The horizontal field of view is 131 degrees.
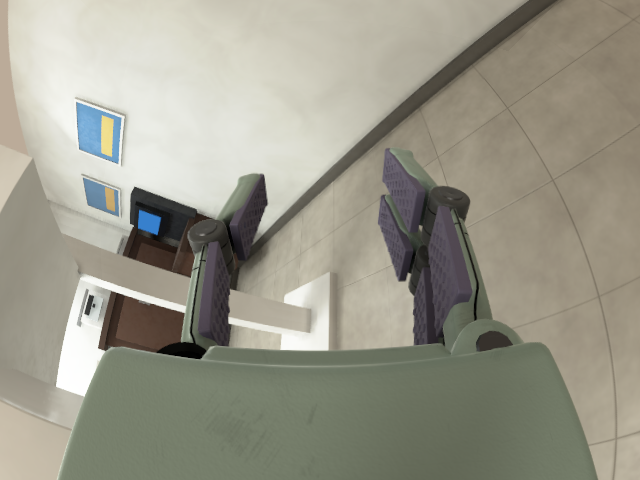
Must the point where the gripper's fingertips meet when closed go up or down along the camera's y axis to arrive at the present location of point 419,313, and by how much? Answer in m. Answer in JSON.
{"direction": "down", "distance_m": 0.042}

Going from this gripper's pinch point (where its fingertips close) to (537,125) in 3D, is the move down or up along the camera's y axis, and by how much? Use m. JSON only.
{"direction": "up", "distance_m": 0.456}

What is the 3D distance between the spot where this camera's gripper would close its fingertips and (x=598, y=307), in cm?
94.4

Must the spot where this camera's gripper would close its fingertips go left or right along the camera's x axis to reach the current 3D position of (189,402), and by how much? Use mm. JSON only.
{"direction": "left", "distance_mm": 20}

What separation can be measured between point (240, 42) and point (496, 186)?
57.94 inches

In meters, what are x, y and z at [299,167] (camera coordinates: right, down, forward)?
(-0.159, -0.561, 2.106)

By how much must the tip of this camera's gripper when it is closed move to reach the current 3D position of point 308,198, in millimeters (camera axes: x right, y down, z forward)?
(-101, -341, 2259)

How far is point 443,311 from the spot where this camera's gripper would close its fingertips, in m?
0.081

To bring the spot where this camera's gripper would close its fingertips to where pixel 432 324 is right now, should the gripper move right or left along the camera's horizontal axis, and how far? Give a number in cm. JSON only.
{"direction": "right", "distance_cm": 3.2}

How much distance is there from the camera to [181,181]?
2234 mm

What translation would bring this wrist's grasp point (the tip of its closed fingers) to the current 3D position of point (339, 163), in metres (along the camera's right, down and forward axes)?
(0.143, -0.551, 1.888)

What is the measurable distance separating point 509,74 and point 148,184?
2.867m

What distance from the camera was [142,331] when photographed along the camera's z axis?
241.3 cm

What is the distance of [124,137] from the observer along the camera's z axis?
174.3 centimetres

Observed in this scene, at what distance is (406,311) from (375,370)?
1.258m

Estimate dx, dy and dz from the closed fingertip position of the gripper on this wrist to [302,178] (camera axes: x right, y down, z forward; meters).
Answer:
(-0.143, -0.479, 2.085)

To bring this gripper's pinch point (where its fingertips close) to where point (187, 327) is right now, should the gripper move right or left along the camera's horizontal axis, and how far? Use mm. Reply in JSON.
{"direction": "left", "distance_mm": 37}

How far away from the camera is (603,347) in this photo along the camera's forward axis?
464 millimetres

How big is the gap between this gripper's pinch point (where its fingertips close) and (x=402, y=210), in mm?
38

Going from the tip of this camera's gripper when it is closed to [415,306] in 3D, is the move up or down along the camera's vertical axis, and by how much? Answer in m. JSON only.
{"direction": "down", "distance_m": 0.042}
